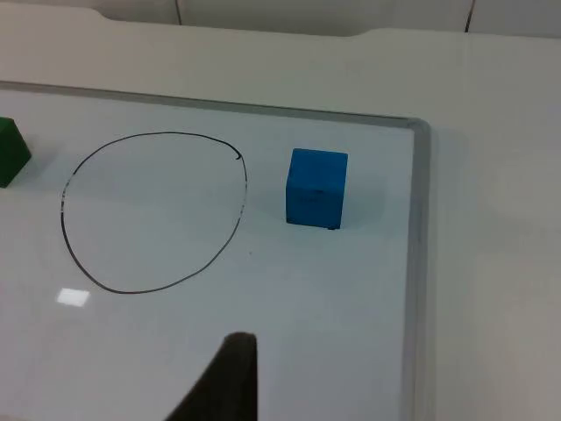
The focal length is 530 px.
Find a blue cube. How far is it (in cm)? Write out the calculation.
Position in the image: (316, 188)
Edge pixels: (311, 225), (320, 150)
Span in pixels = sqrt((320 - 311)^2 + (225 - 150)^2) = 76 px
True span: about 6.6 cm
Depth = focal length * true span / span in pixels = 530 * 6.6 / 76 = 46.0 cm
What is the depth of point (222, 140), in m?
0.56
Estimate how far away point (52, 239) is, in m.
0.48
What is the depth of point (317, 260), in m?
0.45
